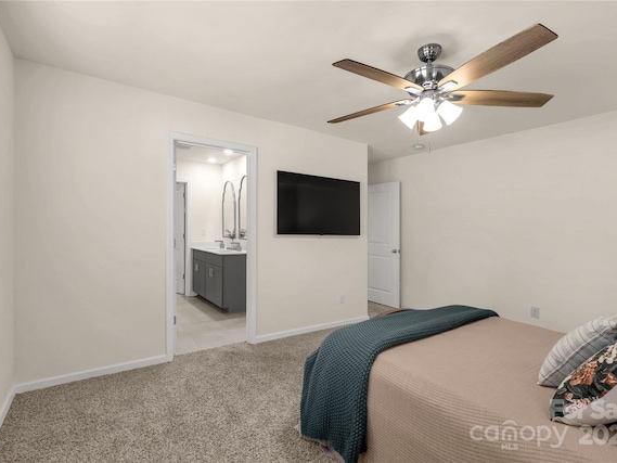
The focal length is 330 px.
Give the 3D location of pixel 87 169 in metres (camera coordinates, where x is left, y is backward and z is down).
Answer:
(1.76, -2.62, -0.49)

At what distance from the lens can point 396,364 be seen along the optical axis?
1501mm

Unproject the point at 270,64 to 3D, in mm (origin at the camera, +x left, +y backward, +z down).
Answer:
(273, -2359, -1208)

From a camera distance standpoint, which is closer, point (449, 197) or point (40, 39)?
point (40, 39)

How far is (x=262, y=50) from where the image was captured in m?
2.18

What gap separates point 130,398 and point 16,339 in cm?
94

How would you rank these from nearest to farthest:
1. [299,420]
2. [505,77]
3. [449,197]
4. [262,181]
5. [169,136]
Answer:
[299,420] < [505,77] < [169,136] < [262,181] < [449,197]

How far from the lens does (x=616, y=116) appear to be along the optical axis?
3076 mm

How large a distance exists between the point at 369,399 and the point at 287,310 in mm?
2272

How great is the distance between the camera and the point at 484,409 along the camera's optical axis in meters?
1.14

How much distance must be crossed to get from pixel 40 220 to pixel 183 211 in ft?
10.8

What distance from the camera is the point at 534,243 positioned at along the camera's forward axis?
3626mm

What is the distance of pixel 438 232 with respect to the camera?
14.9 feet

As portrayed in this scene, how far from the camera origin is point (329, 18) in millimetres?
1849

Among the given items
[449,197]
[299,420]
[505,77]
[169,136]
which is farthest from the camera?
[449,197]

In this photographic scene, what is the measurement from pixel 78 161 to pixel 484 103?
3.01 metres

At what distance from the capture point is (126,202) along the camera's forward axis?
278cm

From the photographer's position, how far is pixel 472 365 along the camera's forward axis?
148 centimetres

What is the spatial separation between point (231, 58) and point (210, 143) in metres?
1.07

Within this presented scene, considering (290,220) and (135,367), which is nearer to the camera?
(135,367)

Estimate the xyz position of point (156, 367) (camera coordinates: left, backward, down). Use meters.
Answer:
(1.32, -2.86, 1.18)

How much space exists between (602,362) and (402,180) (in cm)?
414
